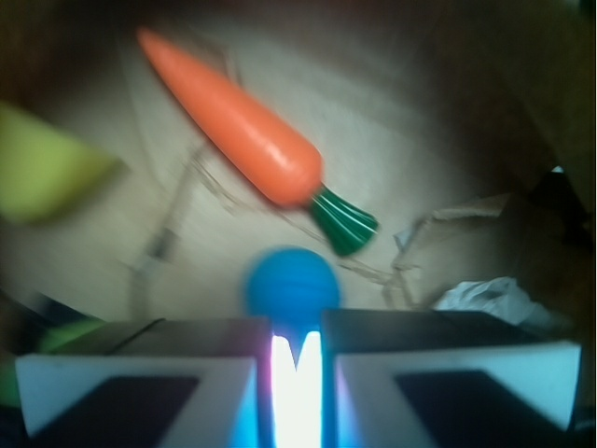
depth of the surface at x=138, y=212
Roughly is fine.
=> 143 mm
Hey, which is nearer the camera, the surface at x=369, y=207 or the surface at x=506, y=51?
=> The surface at x=506, y=51
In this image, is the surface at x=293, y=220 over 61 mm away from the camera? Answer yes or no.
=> Yes
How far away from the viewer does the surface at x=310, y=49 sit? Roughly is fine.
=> 145 mm
